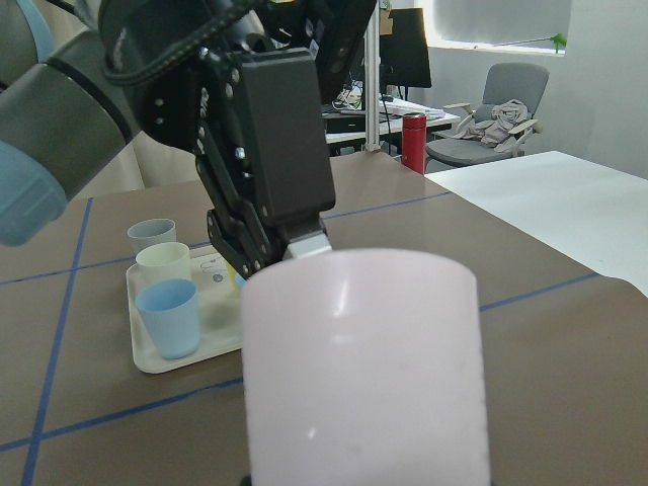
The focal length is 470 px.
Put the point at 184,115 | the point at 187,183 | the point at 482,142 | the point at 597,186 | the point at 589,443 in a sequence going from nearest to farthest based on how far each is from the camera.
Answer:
1. the point at 184,115
2. the point at 589,443
3. the point at 187,183
4. the point at 597,186
5. the point at 482,142

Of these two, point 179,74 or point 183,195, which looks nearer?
point 179,74

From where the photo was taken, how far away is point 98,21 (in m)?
0.232

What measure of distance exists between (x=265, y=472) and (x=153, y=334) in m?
0.486

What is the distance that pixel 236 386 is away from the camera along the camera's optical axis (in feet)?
1.850

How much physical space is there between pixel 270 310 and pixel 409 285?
0.043m

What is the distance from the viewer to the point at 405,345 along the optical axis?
0.135 m

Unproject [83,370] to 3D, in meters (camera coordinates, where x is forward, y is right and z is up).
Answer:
(0.605, -0.313, -0.167)

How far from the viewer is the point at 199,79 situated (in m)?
0.215

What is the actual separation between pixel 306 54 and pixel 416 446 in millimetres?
150

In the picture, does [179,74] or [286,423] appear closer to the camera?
[286,423]

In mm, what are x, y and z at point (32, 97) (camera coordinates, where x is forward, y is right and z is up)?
(282, -177, 87)

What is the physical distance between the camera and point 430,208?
1.004 metres

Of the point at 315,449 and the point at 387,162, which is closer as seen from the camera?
the point at 315,449

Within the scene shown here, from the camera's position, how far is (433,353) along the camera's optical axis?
137 millimetres

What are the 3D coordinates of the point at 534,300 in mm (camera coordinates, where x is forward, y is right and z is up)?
(686, 306, -86)

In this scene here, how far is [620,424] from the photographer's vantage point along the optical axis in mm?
482

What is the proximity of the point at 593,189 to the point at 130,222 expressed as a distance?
1213mm

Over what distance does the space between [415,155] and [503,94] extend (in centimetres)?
192.1

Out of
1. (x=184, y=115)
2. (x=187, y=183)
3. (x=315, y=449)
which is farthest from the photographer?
(x=187, y=183)

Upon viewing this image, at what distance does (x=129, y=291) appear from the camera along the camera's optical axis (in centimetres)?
76.4

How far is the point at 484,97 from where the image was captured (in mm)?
3009

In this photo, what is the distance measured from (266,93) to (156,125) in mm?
80
